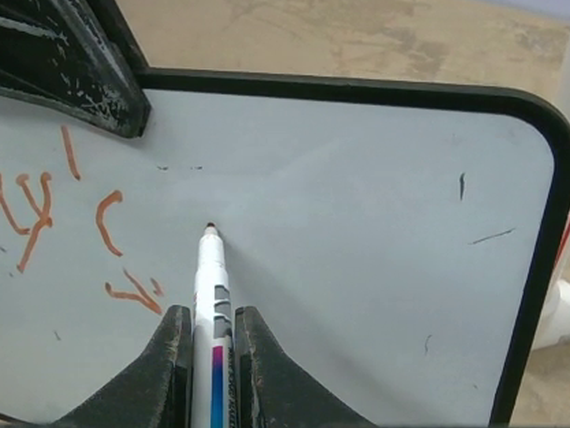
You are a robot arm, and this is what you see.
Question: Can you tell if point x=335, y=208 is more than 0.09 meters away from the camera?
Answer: yes

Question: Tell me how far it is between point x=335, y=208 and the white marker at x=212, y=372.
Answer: 0.077 meters

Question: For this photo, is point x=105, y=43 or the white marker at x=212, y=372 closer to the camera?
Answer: the white marker at x=212, y=372

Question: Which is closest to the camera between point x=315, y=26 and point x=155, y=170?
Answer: point x=155, y=170

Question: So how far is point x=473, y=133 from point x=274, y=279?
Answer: 0.080 meters

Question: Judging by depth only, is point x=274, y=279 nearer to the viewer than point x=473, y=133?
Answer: no

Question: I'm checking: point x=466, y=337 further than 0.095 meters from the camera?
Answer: yes

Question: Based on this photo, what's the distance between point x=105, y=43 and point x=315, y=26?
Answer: 0.449 meters

